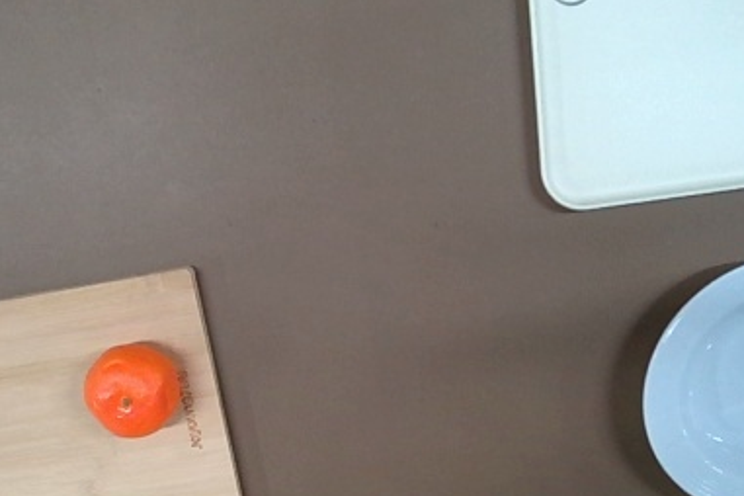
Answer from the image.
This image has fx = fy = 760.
Two boxes are each made to snugly fit one item, the pale wooden cutting board near 51,487 or the orange near 133,379. Which box is made for the orange near 133,379, the smaller box or the bigger box?
=> the smaller box
If the pale wooden cutting board near 51,487 were knocked straight sideways toward the farther of the photo's left and right edges, which edge would it head for, left or right?
=> right
Suppose the planner mirrors the frame horizontally. Which side, left or right, holds the orange near 133,379?
=> right
